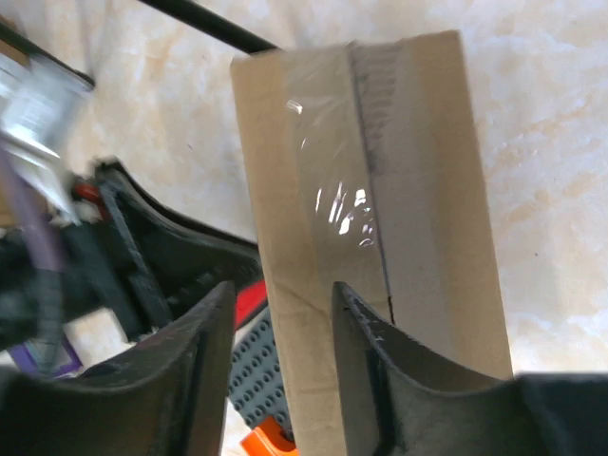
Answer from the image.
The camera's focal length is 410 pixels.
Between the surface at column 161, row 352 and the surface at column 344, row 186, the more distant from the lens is the surface at column 344, row 186.
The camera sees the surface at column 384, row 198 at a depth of 0.168 meters.
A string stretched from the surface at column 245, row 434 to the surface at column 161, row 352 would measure 0.345 meters.
